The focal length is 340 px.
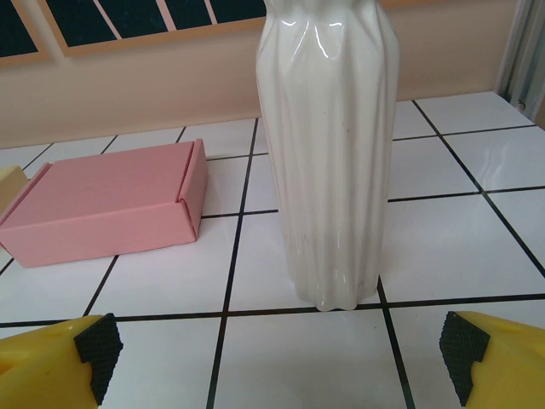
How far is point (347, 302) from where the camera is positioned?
197 millimetres

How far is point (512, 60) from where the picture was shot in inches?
16.47

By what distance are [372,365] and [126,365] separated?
5.56 inches

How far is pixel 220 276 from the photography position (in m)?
0.24

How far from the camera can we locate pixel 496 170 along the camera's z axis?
0.955 feet

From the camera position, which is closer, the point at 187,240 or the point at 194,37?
the point at 187,240

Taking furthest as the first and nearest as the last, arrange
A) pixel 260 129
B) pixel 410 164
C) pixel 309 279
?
pixel 260 129, pixel 410 164, pixel 309 279

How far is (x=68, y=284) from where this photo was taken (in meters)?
0.26

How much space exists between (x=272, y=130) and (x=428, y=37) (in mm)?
378

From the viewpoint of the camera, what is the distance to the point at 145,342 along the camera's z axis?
208 millimetres

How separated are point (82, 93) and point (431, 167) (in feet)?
1.53

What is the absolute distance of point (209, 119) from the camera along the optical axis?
48.9 cm

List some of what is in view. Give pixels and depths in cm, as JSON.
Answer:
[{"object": "pink paper box", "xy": [106, 204], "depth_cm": 25.8}, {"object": "white vase", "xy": [328, 153], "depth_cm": 13.7}]

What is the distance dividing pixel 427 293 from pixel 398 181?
121 millimetres

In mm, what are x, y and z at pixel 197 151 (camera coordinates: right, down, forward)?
(-69, -52, 311)

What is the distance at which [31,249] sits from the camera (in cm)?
26.5

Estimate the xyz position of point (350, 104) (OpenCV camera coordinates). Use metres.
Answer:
(0.029, -0.038, 0.125)

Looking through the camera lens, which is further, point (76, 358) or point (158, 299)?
point (158, 299)
